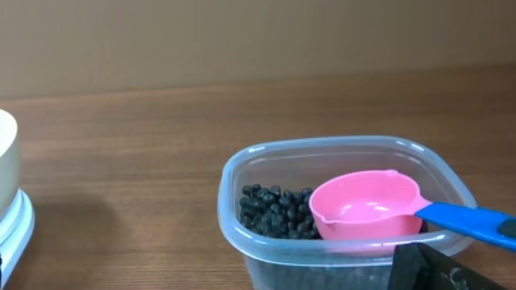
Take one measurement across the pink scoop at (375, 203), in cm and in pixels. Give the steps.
Real size ≈ 7.4 cm
Opposite edges: (309, 207), (427, 201)
Apparent size = √((427 - 309)² + (207 - 201)²) = 118 px
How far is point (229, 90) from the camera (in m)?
0.606
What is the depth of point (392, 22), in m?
0.578
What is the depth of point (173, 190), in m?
0.410
